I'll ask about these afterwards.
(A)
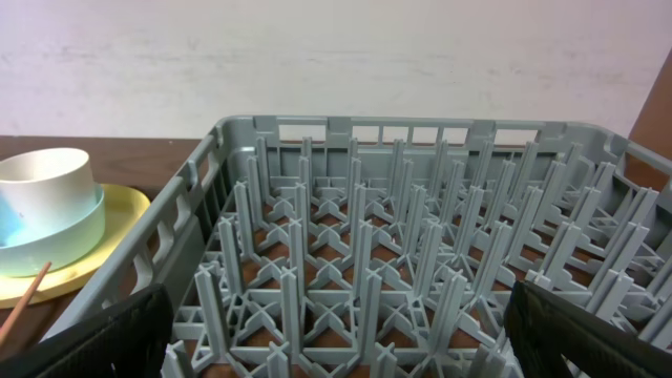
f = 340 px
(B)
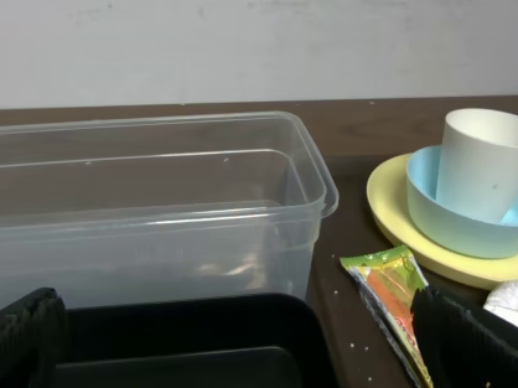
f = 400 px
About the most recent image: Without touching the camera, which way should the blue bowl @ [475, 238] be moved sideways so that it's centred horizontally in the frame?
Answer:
left
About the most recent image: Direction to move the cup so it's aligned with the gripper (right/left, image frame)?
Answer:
left
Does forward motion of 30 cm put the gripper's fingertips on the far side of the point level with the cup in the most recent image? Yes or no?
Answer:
yes
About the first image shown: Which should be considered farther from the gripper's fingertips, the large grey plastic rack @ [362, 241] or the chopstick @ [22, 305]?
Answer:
chopstick
